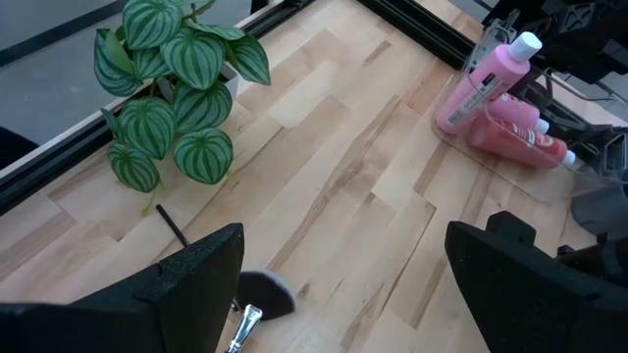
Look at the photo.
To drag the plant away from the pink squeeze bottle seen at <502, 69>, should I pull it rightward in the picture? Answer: No.
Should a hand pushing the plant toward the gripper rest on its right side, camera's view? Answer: No.
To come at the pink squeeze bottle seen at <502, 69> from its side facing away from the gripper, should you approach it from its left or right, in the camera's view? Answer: Right.
